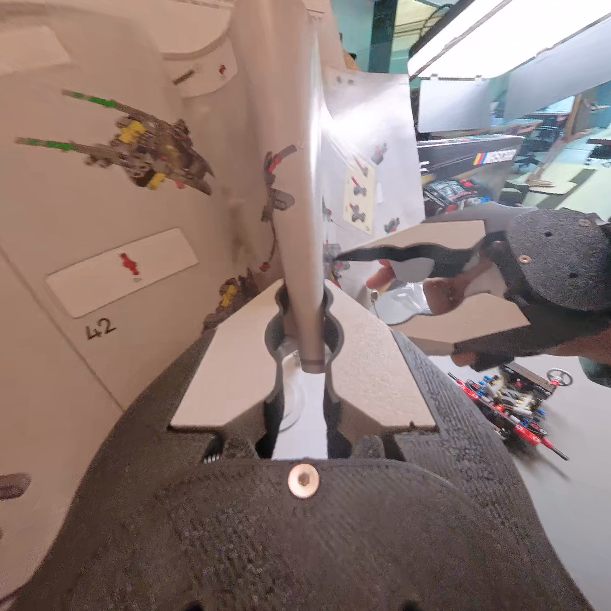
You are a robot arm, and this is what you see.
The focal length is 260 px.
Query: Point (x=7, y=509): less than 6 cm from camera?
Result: no
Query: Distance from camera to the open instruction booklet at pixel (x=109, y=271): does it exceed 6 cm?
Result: yes
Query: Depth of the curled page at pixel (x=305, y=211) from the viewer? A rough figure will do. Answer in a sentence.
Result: The picture puts the curled page at pixel (x=305, y=211) at a depth of 11 cm.
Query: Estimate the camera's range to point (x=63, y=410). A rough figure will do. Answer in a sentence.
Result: From the viewpoint of this photo, point (x=63, y=410) is 11 cm away.
